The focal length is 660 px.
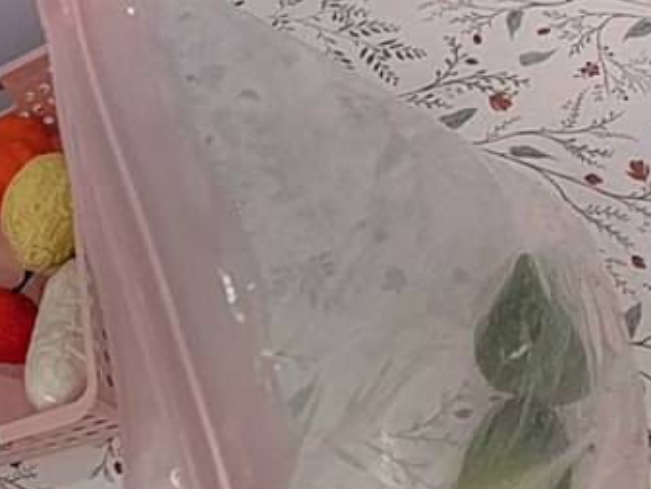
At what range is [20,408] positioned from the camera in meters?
0.402

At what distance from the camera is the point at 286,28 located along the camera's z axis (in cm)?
51.9

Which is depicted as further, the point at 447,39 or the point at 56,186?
the point at 447,39

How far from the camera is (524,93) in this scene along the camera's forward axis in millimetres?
441

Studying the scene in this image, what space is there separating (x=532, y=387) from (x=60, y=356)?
0.250m

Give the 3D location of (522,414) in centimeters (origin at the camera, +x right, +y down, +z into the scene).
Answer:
(10.0, 8.3, 31.3)

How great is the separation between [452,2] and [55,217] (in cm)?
34.1

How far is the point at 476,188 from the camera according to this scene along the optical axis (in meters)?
0.410

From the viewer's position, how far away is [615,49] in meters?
0.444

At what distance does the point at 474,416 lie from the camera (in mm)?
322

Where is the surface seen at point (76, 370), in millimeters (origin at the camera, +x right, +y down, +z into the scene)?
(-133, 68, 332)

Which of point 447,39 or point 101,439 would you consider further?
point 447,39

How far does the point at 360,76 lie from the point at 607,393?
280 mm

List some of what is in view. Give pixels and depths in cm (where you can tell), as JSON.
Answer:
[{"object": "food", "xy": [501, 457], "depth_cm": 30.4}, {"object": "zipper", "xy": [111, 283]}]

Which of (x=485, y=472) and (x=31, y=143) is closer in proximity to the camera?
(x=485, y=472)

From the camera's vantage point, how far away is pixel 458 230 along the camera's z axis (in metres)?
0.398

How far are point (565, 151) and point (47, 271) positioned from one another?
1.148 feet

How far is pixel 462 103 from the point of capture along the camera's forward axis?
447 millimetres
